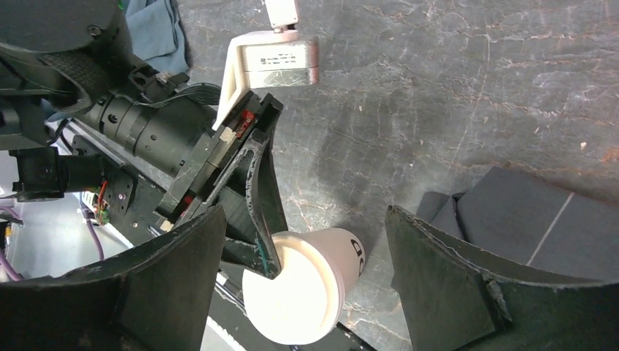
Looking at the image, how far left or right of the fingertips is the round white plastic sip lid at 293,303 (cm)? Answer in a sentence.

With respect to the gripper tips, the lateral displacement of the round white plastic sip lid at 293,303 is 1.0 cm to the left.

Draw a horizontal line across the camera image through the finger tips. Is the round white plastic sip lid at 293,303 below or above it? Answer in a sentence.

In the camera image, the round white plastic sip lid at 293,303 is below the finger tips.

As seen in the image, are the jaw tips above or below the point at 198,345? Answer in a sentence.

In the image, the jaw tips are above the point at 198,345.

